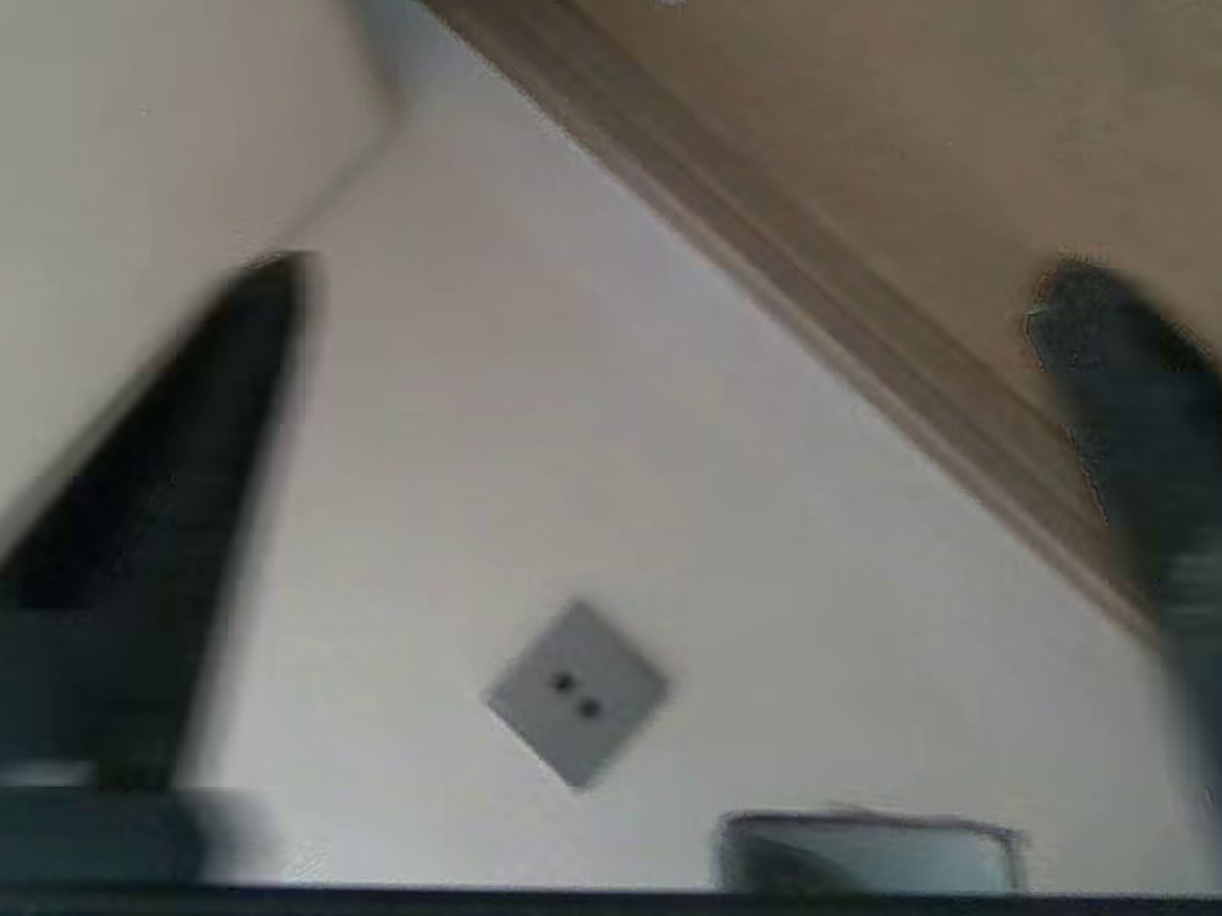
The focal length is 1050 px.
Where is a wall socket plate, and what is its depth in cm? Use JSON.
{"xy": [580, 691], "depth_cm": 67.8}
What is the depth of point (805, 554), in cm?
69.4
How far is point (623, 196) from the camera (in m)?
0.736
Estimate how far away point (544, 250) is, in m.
0.730
